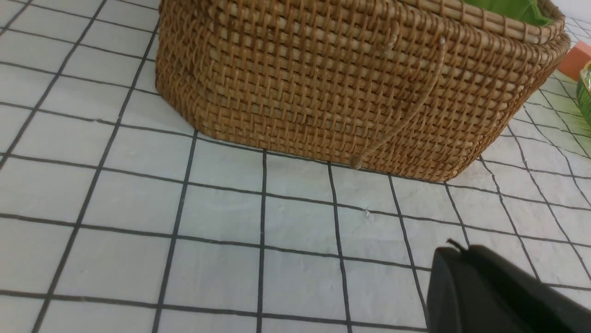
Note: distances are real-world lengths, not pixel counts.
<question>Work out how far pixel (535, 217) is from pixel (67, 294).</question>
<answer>13.0 inches</answer>
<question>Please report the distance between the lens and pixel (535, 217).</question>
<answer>13.3 inches</answer>
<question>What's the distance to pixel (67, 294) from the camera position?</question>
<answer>7.5 inches</answer>
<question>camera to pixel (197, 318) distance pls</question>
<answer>7.9 inches</answer>
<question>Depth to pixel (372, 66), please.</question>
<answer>9.3 inches</answer>
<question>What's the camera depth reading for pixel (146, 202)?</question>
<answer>9.3 inches</answer>
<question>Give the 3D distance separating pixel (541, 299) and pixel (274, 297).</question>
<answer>5.9 inches</answer>
